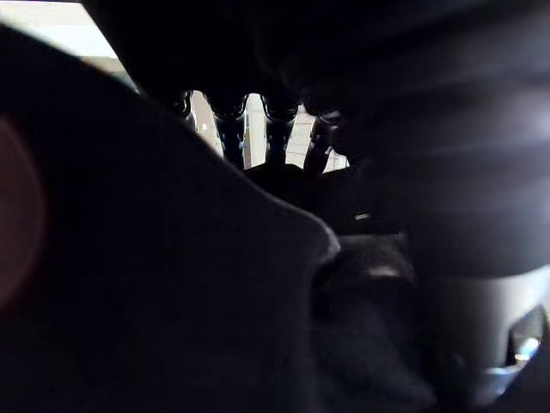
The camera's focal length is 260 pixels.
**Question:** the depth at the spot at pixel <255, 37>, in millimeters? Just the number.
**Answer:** 63

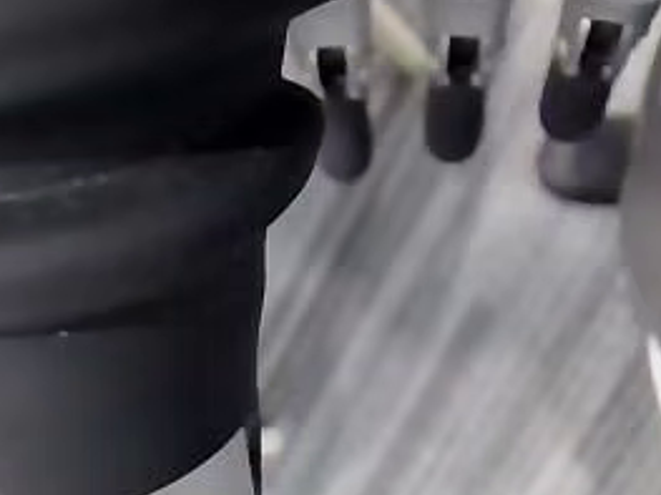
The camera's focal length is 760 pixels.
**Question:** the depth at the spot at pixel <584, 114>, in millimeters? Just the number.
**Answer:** 177

